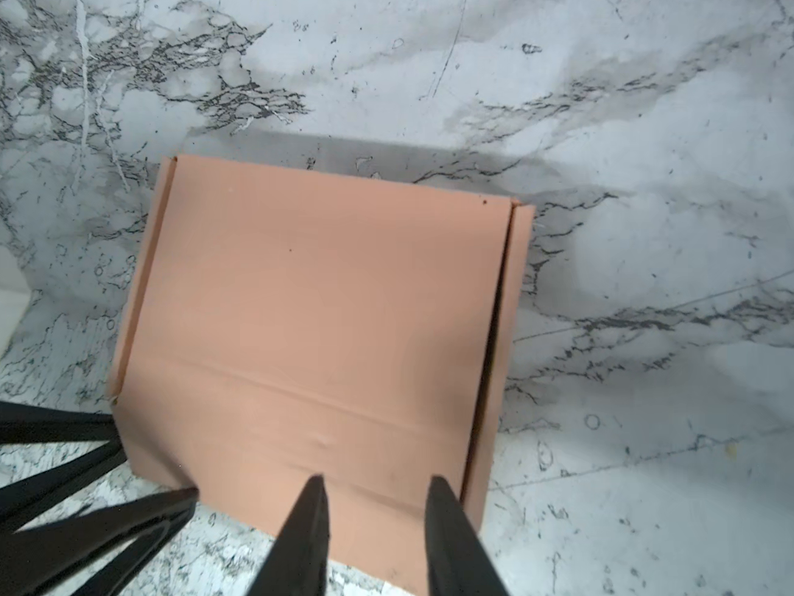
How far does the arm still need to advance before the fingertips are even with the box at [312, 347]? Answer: around 6.3 cm
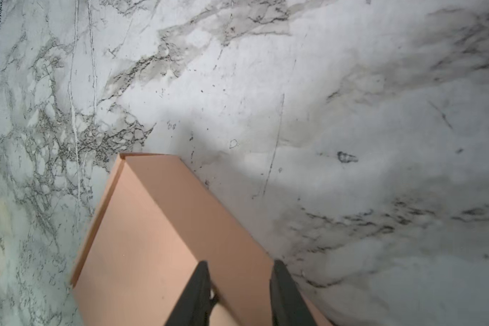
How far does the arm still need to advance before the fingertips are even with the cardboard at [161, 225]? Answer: around 2.0 cm
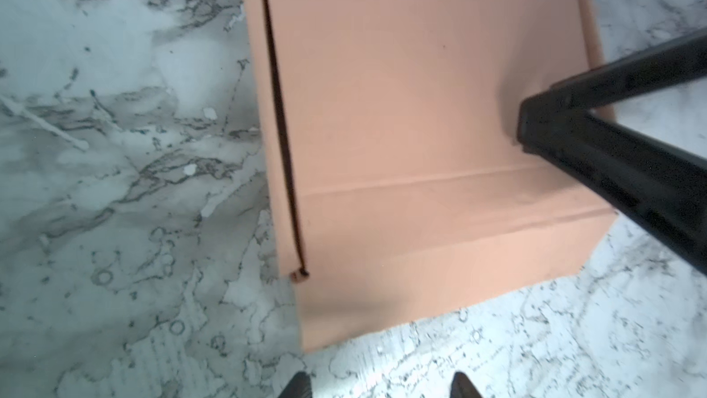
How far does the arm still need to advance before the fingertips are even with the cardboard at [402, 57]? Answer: around 5.0 cm
